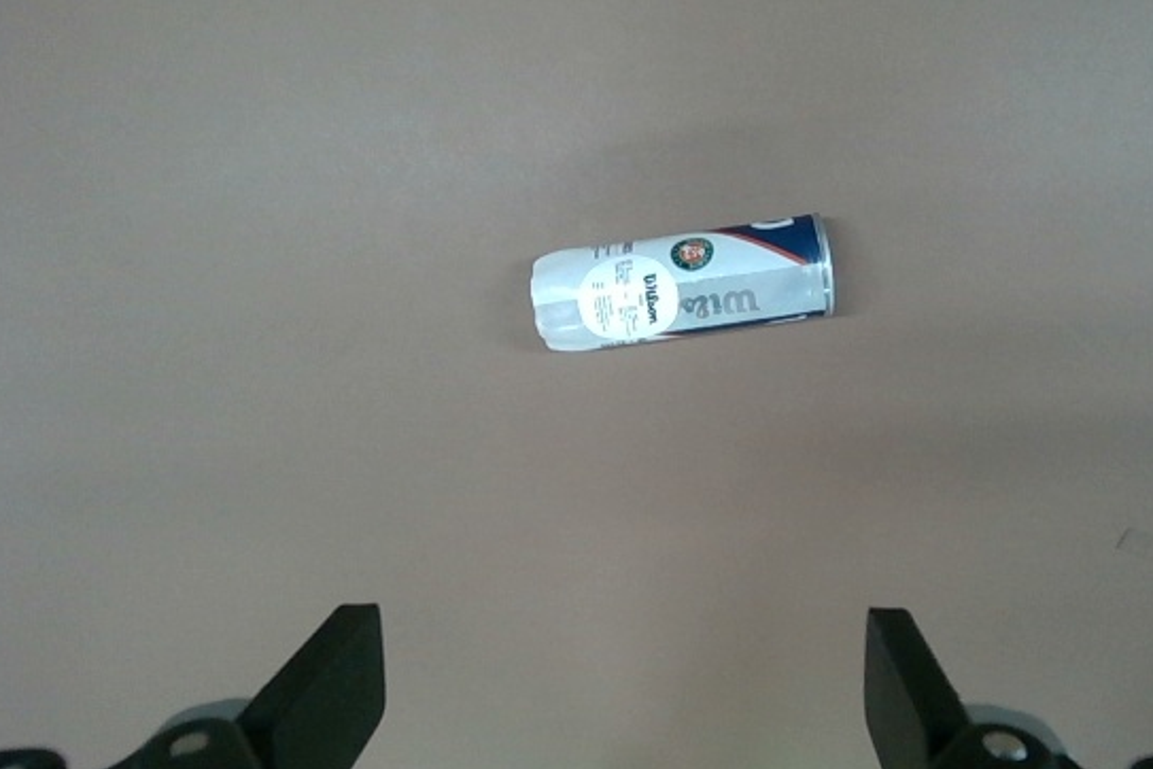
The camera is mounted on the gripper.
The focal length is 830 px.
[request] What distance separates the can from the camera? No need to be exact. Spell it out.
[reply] fifty-seven centimetres
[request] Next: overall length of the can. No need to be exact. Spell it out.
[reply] twenty-one centimetres
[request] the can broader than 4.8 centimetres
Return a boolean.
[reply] true
